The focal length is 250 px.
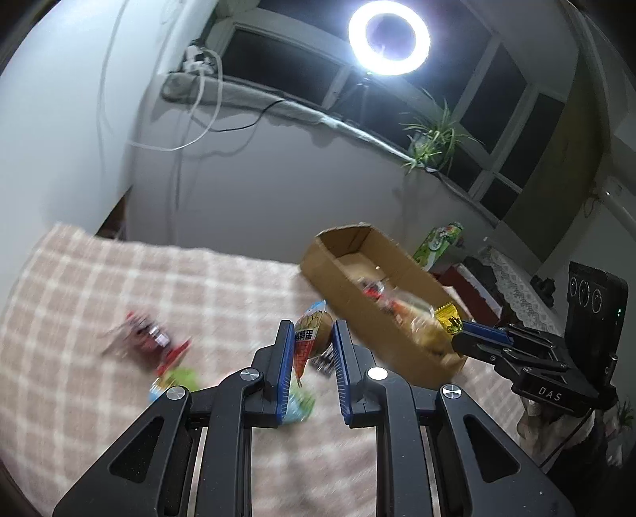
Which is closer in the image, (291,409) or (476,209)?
(291,409)

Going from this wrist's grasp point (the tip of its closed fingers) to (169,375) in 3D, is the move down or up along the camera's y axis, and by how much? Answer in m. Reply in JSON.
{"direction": "down", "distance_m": 0.050}

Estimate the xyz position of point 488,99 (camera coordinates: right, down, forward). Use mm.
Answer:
(1368, -1288, 1205)

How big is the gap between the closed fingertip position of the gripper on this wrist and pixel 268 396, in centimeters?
6.2

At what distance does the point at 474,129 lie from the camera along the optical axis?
54.75 inches

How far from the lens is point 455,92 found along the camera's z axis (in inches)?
46.96

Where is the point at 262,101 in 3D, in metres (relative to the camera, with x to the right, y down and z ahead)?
(-0.122, -0.396, 0.489)

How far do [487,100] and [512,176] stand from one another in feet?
2.40

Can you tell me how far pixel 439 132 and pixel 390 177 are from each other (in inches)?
9.11

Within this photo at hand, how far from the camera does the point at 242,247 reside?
768 millimetres

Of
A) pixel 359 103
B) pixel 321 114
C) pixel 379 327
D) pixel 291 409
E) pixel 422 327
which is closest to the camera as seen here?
pixel 291 409

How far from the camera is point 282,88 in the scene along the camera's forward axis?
3.542 feet

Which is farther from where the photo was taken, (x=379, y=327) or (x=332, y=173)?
(x=332, y=173)

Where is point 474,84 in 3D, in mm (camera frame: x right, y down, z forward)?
(1183, -1321, 1119)

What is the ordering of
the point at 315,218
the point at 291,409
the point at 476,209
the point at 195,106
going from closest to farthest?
the point at 291,409 → the point at 195,106 → the point at 315,218 → the point at 476,209

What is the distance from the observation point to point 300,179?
0.67 m

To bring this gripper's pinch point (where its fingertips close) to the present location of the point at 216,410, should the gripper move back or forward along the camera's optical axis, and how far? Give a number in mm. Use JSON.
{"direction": "back", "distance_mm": 74}

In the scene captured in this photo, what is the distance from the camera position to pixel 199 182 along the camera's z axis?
0.59 m

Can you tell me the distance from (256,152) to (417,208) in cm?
61.0

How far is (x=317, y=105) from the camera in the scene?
119.0 centimetres

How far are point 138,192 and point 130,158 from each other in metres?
0.12

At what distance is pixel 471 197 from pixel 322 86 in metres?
1.62

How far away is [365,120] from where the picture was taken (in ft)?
2.09

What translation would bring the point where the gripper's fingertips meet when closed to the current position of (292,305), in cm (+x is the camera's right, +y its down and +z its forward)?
(-2.5, 1.5, 16.3)

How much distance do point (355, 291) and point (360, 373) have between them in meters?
0.20

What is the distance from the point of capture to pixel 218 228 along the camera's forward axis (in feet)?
2.29

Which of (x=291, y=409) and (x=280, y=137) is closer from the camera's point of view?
(x=291, y=409)
